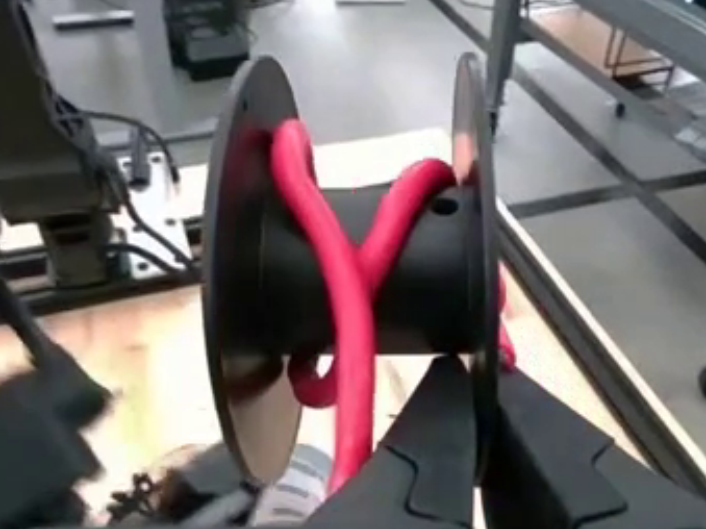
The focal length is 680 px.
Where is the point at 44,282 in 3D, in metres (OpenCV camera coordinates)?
(-0.265, 0.016, 0.603)

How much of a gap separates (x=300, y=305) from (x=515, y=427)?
45 mm

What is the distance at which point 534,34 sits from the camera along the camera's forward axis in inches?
77.58

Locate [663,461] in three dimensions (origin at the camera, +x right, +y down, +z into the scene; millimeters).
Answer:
(222, 141, 463)

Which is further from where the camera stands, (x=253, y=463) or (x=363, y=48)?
(x=363, y=48)

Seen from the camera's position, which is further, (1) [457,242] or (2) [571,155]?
(2) [571,155]

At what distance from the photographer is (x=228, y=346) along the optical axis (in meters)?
0.099

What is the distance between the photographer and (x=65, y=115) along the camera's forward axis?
499mm

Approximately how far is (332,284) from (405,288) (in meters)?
0.013

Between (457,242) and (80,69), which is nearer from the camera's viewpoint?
(457,242)

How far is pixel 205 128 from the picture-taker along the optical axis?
2355mm

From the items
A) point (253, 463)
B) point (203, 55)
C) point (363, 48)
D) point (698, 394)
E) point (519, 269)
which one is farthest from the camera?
point (363, 48)

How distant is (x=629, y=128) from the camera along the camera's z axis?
2.377 metres

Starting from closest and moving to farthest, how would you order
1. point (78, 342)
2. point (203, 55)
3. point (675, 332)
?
point (78, 342) < point (675, 332) < point (203, 55)

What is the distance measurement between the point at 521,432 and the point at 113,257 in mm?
571

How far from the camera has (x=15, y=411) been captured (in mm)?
170

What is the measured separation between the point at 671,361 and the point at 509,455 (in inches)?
65.31

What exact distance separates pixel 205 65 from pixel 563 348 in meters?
2.300

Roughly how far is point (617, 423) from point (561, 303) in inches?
4.84

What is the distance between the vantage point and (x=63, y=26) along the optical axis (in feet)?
9.480

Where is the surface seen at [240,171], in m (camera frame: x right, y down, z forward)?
(-0.017, -0.014, 0.107)

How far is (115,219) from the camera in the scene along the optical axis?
64.1 centimetres

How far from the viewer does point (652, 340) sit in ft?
5.227
